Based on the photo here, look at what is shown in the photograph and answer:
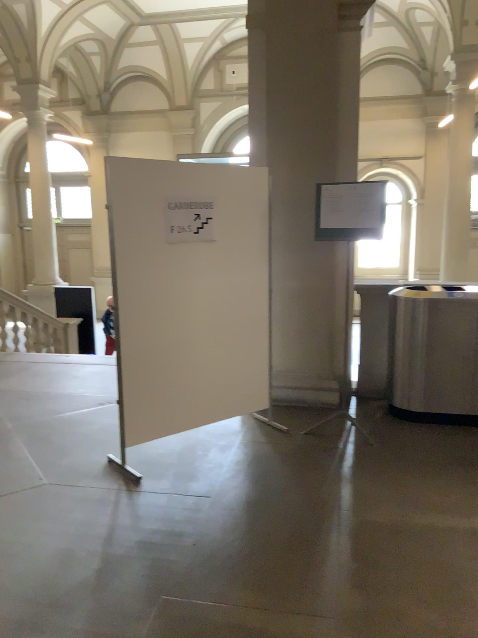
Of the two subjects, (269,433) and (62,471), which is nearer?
(62,471)

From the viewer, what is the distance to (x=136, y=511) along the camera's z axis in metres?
2.89

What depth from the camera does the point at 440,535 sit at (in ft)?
8.62

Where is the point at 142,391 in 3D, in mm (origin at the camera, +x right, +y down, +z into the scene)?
(-631, 476, 3418)

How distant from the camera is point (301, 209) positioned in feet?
14.3

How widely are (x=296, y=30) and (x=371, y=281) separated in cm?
221

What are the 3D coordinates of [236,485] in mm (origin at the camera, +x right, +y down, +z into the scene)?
(-21, 1003, 3162)

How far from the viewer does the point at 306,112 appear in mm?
4215

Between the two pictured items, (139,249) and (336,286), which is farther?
(336,286)

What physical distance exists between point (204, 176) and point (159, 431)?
1.72 m

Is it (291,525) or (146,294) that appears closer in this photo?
(291,525)

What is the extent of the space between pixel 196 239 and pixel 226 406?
1.23 meters

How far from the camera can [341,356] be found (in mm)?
4512

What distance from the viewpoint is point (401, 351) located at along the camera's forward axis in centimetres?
413

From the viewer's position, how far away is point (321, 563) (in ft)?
7.95

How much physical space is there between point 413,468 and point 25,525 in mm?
2289

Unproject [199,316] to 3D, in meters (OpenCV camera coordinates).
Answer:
(-0.28, 0.00, 3.63)

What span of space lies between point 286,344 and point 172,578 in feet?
8.25

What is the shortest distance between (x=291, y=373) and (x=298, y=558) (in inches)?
87.9

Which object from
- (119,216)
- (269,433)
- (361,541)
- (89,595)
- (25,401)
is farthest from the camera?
(25,401)

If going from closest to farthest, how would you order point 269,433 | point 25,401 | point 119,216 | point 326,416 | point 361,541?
1. point 361,541
2. point 119,216
3. point 269,433
4. point 326,416
5. point 25,401

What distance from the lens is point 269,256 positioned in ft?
14.6

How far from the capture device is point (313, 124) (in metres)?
4.23
